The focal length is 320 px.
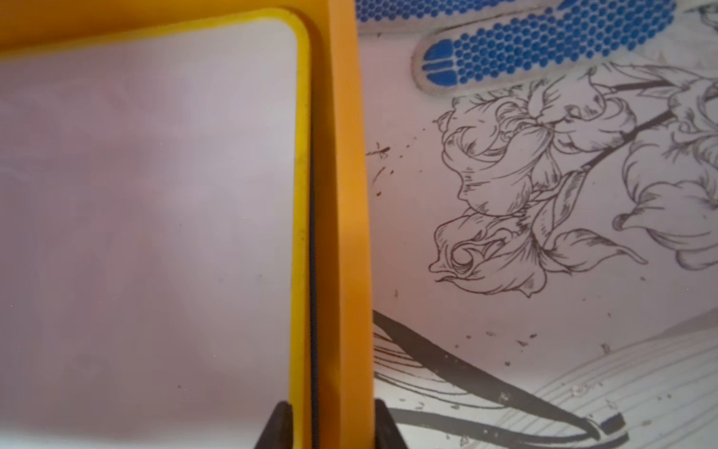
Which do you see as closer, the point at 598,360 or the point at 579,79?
the point at 598,360

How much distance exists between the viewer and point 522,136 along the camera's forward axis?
161 millimetres

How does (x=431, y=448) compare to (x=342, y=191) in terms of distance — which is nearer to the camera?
(x=342, y=191)

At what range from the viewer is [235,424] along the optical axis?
112 millimetres

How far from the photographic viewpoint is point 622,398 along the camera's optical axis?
136 millimetres

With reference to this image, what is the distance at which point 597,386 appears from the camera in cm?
13.7

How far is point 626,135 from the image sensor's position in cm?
15.8

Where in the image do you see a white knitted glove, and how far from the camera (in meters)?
[522,15], 0.164 meters

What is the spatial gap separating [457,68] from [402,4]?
4.5 centimetres

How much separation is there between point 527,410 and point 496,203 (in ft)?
0.271

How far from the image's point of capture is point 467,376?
0.141 metres

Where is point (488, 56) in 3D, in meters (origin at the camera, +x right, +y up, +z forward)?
(0.061, 0.075, 0.165)

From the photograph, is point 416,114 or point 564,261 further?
point 416,114

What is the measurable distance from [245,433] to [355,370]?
6.6 cm

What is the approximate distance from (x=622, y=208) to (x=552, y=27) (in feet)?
0.272

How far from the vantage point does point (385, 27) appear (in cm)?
17.6

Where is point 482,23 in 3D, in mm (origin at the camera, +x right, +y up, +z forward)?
(59, 90, 166)

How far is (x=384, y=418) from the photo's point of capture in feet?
0.274
